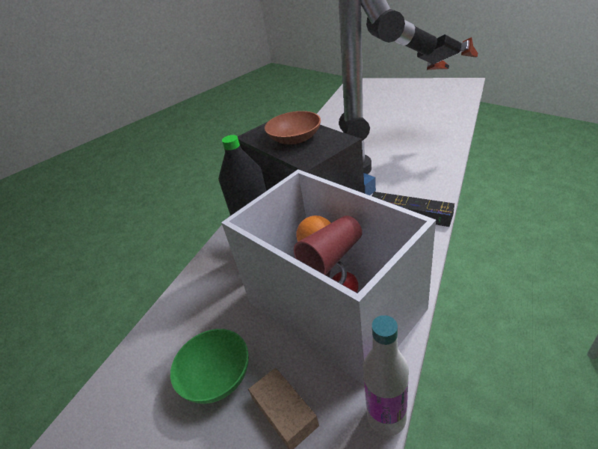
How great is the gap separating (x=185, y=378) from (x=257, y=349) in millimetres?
136

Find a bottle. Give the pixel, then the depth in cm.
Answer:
(386, 379), 49.3 cm

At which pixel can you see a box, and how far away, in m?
(284,408), 0.603 m

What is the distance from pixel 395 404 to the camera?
52.5 centimetres

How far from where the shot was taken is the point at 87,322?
1757 mm

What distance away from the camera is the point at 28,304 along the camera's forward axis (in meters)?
1.903

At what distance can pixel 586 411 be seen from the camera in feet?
3.844

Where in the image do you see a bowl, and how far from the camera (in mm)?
(293, 126), 963 mm

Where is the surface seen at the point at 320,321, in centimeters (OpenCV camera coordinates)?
(3.4, 15.6, 62.9)

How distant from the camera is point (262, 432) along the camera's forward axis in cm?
61.5

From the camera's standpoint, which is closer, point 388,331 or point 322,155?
point 388,331

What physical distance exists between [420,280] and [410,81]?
121.5 cm

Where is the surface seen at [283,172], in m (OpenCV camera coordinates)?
(-0.044, -0.150, 1.128)

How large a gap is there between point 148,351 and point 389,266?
51.4cm

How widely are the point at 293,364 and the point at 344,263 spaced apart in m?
0.245

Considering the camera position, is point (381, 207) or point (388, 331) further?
point (381, 207)

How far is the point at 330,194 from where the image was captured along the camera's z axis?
745mm

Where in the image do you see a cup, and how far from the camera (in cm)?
[328,244], 64.3 cm

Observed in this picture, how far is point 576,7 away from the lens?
7.124ft

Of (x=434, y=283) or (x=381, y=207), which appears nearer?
(x=381, y=207)

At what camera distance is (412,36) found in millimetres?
926
